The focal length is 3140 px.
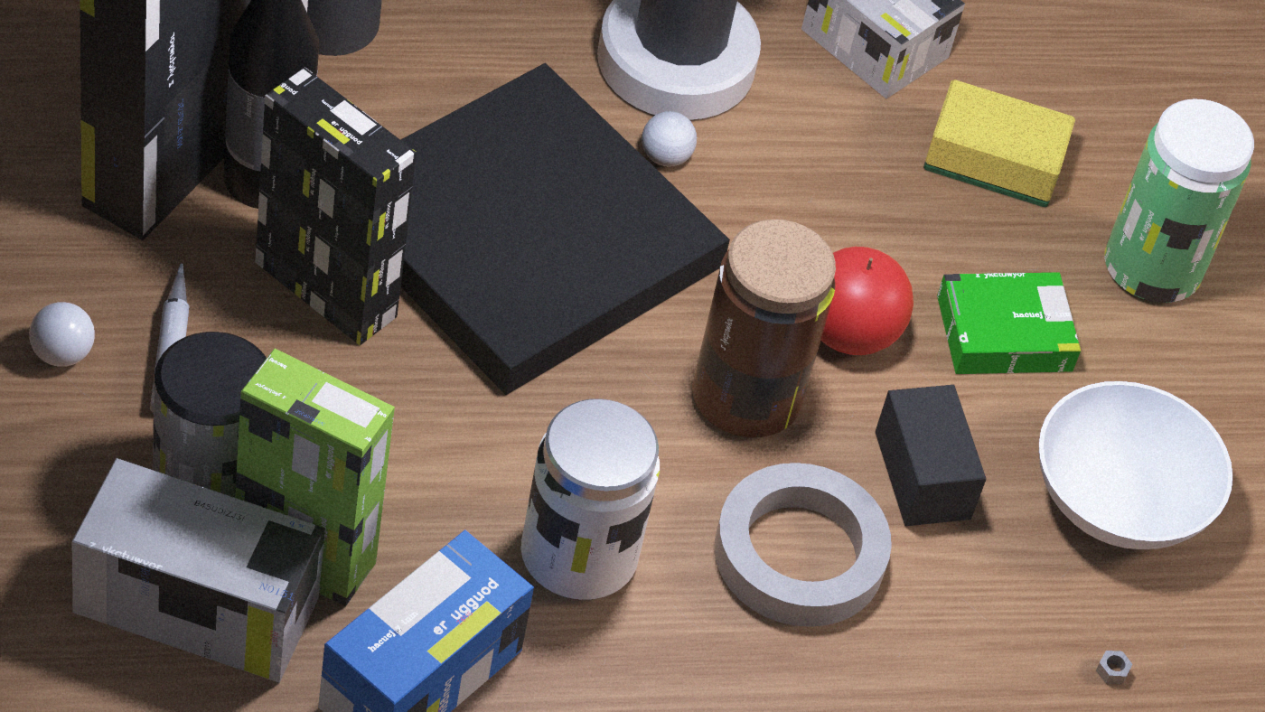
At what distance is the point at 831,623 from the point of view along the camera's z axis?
2045mm

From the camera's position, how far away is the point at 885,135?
7.616ft

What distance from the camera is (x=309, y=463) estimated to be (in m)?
1.907

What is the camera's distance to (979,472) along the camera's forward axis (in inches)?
81.78

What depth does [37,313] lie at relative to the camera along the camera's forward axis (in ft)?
6.816

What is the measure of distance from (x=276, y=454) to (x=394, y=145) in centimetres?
23.0

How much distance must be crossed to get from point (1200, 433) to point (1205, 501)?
0.164ft

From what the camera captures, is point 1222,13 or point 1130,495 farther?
point 1222,13

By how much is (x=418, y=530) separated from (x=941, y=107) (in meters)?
0.563

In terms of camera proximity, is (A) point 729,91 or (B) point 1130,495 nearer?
(B) point 1130,495

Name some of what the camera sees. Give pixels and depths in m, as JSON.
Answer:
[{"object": "box", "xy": [333, 205], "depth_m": 2.054}, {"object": "sponge", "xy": [999, 143], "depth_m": 2.278}]

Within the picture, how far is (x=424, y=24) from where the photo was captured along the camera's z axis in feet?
7.642

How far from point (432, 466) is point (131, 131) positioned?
0.300m

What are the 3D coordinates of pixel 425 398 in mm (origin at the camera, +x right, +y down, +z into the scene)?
(-140, 28, 2116)

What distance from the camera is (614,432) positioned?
1962 millimetres

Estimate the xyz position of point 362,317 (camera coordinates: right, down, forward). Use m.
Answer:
(-0.182, -0.026, 2.111)

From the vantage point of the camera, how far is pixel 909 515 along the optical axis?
2.091 meters
